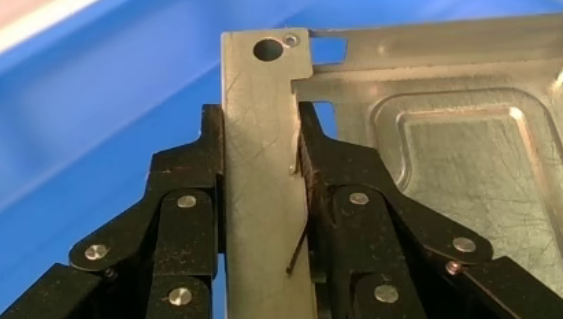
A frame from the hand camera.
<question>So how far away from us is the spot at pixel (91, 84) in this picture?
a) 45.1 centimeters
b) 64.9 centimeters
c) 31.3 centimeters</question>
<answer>c</answer>
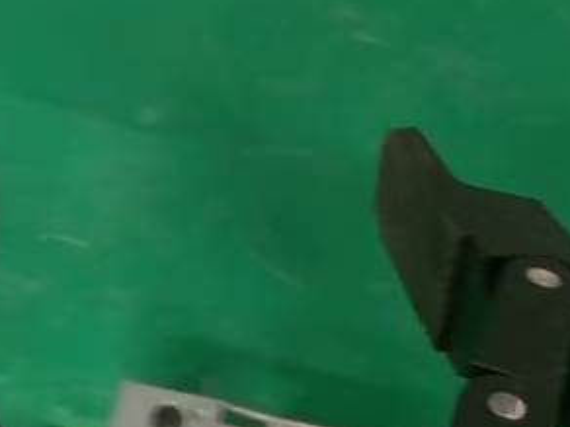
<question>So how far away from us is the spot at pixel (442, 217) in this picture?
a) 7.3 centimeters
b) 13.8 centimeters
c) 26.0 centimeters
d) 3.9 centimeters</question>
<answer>b</answer>
